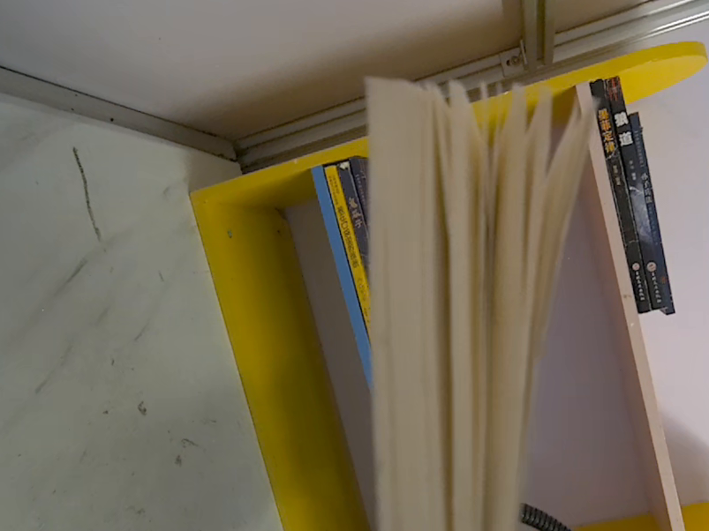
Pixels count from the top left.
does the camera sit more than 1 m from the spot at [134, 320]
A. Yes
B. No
B
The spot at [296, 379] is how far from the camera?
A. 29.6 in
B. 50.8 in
A
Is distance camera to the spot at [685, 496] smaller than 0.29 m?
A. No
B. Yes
A
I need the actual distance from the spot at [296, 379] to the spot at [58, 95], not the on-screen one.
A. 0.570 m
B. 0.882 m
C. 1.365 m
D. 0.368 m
D
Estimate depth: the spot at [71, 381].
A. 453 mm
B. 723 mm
A
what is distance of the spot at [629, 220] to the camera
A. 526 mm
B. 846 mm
A
